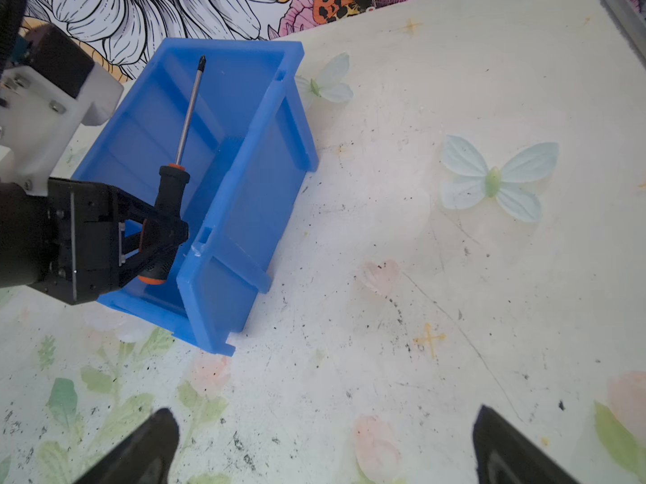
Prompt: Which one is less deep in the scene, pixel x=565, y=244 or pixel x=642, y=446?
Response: pixel x=642, y=446

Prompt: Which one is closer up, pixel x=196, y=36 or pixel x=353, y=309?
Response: pixel x=353, y=309

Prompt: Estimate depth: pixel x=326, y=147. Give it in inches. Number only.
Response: 13.9

